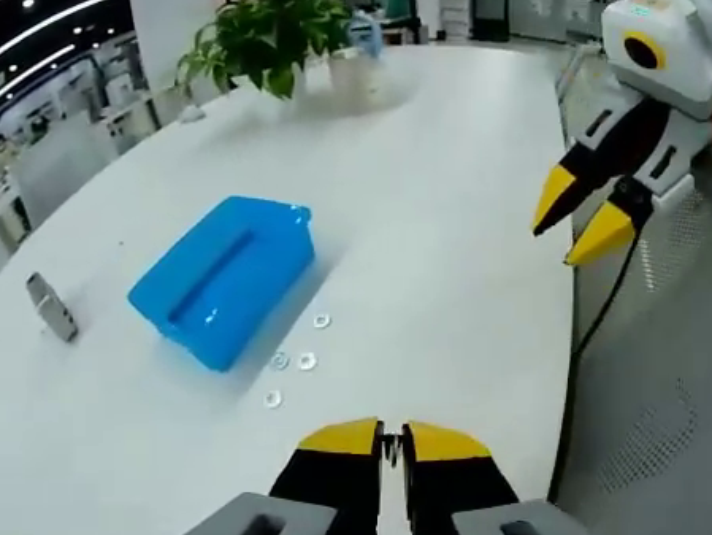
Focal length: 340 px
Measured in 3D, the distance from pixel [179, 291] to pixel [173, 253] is 0.040 metres.
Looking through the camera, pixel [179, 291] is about 0.315 metres away.
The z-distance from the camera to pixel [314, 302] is 0.298 metres.
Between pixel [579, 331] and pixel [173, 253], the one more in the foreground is pixel [579, 331].
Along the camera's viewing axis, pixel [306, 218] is 0.304 metres out.
